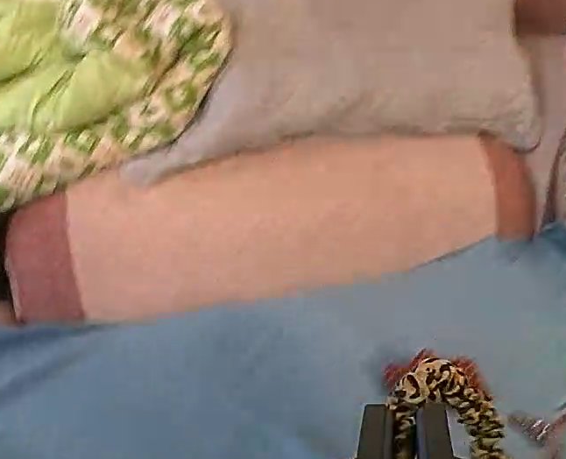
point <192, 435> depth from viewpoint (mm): 459
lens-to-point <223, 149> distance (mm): 702
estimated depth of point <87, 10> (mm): 628
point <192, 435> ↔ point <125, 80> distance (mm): 423
